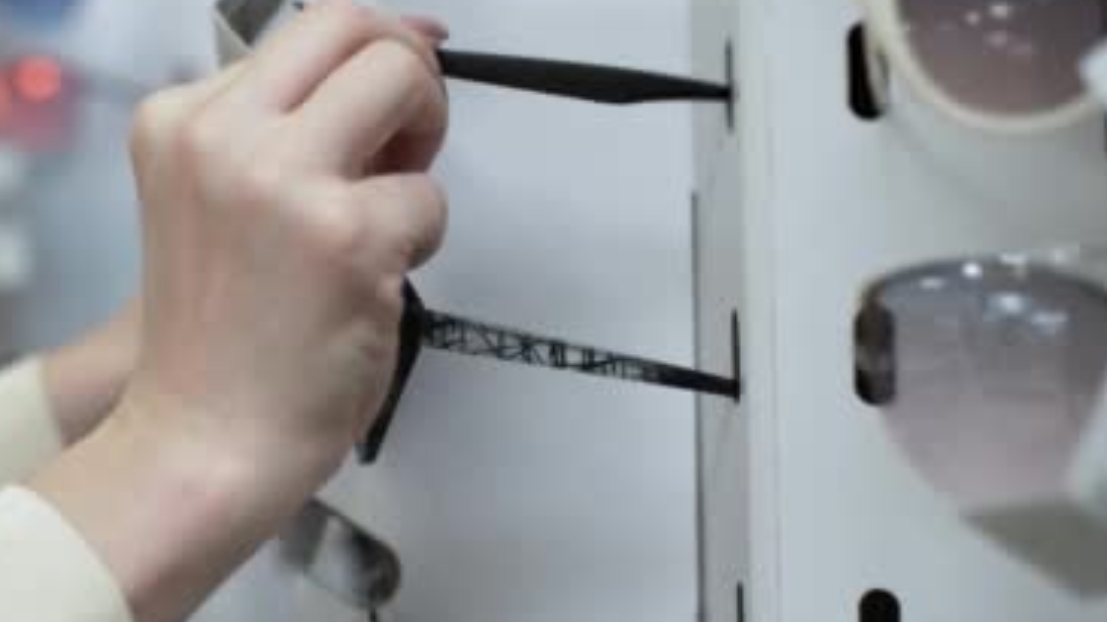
<question>how long is the thing, the sunglasses at x=456, y=62
Use centimeters. Digits only.</question>
<answer>14.6</answer>
<question>Which has the lower depth value, the white sunglasses with dark lens at x=1002, y=7 or the sunglasses at x=456, y=62?</question>
<answer>white sunglasses with dark lens</answer>
